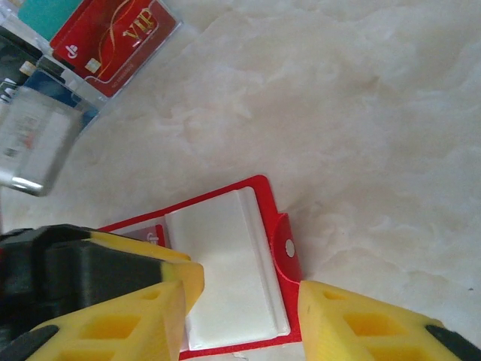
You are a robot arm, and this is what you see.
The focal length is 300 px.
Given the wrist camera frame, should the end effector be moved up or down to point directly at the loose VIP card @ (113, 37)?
Up
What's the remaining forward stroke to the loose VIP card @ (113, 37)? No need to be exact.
0.20 metres
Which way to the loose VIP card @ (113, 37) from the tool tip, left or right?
Left
